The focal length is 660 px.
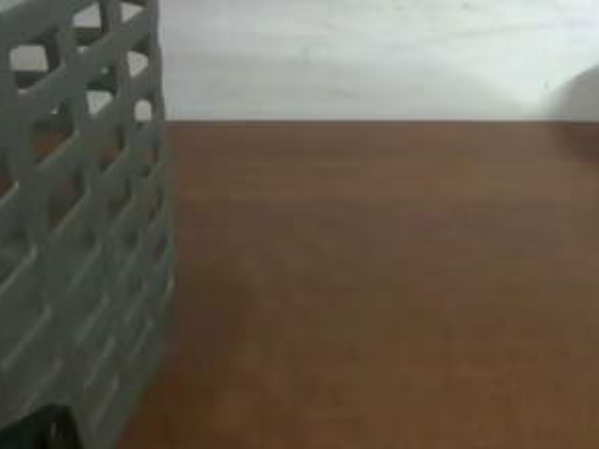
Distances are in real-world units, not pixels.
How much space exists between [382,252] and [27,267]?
270mm

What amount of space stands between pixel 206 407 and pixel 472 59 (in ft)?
1.313

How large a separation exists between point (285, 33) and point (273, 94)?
2.37 inches

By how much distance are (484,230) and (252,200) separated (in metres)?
0.177

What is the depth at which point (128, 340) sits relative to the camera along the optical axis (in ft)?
1.008

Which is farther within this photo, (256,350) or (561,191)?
(561,191)

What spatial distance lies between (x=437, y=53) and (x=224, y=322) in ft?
1.089

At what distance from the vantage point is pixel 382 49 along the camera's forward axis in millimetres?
594

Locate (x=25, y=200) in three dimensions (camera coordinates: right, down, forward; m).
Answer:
(-0.076, -0.007, 0.201)

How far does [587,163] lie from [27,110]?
0.457 metres

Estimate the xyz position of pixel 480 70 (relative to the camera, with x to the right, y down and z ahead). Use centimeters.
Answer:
(16.7, -14.3, 59.0)

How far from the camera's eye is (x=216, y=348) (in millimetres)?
377

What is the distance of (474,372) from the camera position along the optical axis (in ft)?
1.112

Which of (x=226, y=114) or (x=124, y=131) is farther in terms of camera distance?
(x=226, y=114)

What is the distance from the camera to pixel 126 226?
28.2 cm

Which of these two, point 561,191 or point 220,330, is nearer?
point 220,330

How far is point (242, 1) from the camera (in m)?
0.591

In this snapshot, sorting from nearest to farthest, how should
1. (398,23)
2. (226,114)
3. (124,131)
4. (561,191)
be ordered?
(124,131) < (561,191) < (398,23) < (226,114)

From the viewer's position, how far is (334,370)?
35.2 centimetres

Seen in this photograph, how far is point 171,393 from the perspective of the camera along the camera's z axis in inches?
13.81

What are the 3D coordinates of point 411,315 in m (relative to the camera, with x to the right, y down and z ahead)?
(0.066, 0.053, 0.384)

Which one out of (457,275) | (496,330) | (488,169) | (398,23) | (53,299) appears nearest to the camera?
(53,299)

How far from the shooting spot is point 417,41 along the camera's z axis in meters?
0.585
